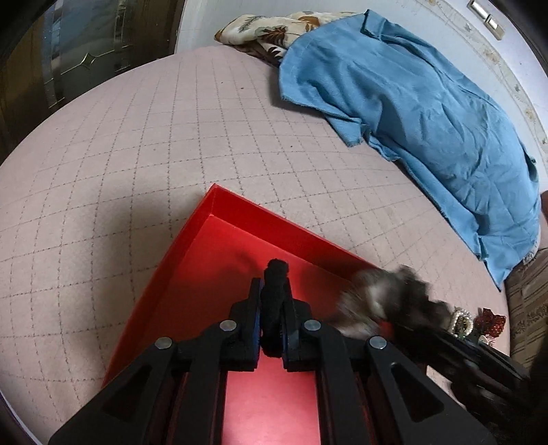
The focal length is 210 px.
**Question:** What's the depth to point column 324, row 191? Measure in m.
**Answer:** 0.241m or so.

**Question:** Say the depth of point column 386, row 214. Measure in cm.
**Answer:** Roughly 27.0cm from the viewpoint.

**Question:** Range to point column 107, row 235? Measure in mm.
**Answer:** That's 130mm.

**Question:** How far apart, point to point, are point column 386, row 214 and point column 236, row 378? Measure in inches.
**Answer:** Somewhere around 10.8in.

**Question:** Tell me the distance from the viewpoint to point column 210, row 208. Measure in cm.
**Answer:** Roughly 15.9cm.

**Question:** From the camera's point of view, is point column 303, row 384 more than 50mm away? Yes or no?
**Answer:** Yes.

